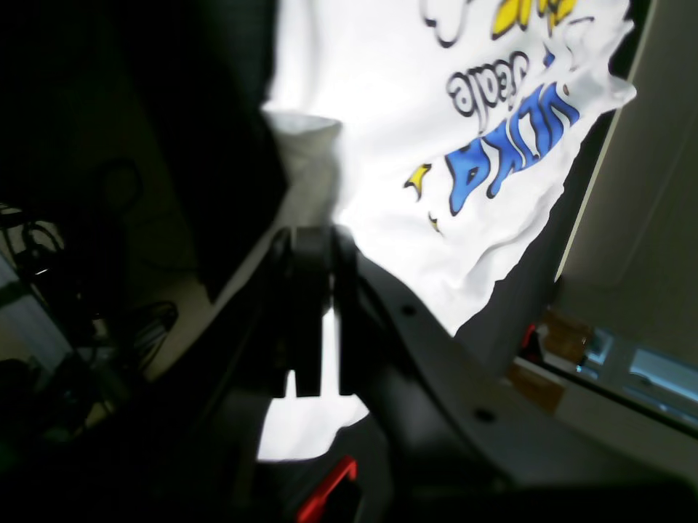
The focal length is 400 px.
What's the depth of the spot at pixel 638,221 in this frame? Depth: 829 millimeters.
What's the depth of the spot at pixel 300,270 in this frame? Depth: 97 millimeters.
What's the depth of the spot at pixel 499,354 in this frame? Depth: 711 millimeters.
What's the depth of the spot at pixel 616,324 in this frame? Depth: 918 millimeters.
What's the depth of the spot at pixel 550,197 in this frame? Depth: 478 millimeters.
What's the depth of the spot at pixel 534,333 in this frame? Depth: 891 millimeters.
